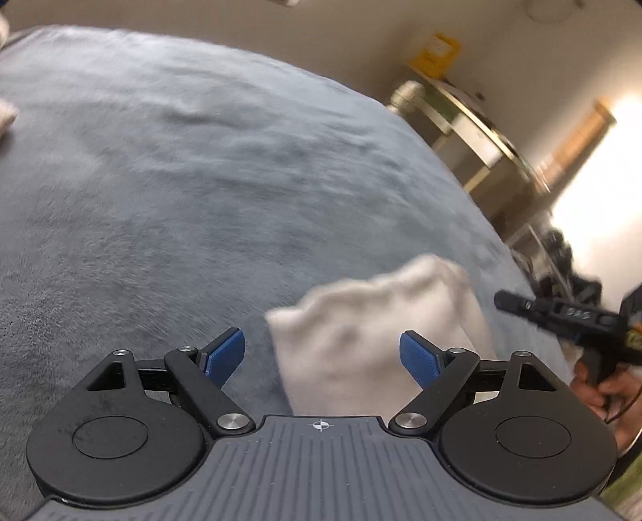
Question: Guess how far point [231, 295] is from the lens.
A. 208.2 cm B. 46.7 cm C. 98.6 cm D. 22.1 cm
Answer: D

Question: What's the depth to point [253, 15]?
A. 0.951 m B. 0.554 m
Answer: A

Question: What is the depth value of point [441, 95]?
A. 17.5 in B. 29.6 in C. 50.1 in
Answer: C

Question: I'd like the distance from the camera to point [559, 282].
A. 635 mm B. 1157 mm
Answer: B

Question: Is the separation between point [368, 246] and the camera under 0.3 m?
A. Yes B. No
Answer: B

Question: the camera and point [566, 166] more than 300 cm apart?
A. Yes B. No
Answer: B

